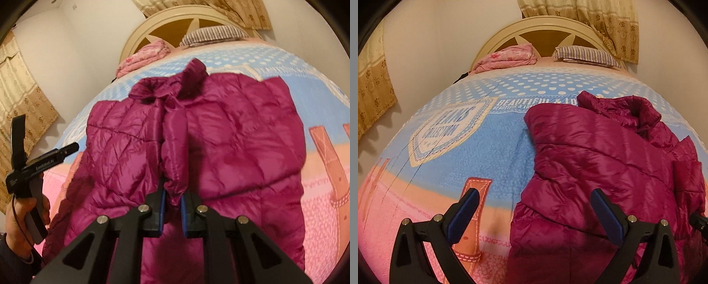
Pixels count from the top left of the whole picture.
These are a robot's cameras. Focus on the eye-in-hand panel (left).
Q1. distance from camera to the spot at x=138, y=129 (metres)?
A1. 0.157 m

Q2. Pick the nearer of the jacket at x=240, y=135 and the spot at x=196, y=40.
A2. the jacket at x=240, y=135

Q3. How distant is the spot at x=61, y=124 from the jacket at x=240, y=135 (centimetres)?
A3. 192.1 cm

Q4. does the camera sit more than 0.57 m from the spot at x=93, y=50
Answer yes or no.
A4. yes

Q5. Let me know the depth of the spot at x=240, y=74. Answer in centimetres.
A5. 24.1 cm

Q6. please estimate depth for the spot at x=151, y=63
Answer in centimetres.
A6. 98.6 cm

